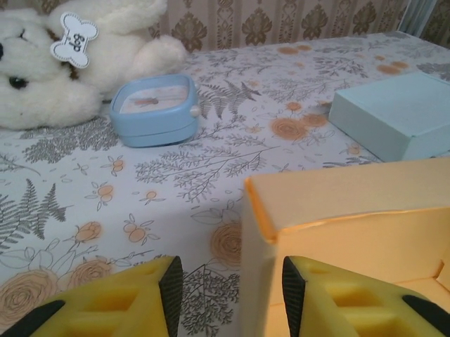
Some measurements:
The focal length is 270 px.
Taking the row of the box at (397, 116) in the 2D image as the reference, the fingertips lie below it.
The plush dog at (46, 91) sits 29.1 cm from the gripper's fingertips.
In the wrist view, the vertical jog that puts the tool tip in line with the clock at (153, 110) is 0.2 cm up.
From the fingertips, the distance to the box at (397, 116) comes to 27.3 cm.
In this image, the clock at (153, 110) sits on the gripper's left.
